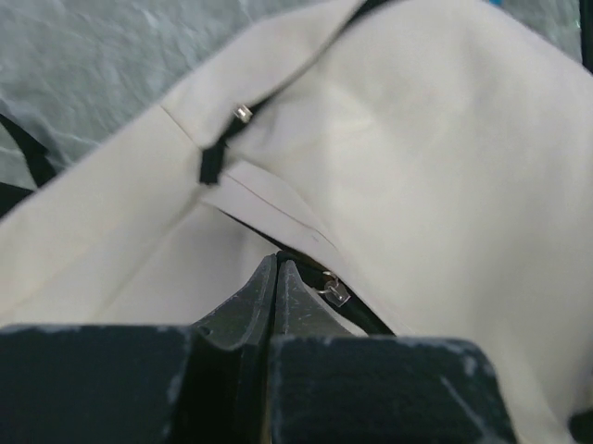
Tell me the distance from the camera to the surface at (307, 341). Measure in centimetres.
3.4

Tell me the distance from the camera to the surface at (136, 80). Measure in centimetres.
24.4

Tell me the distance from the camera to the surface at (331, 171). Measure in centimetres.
22.0

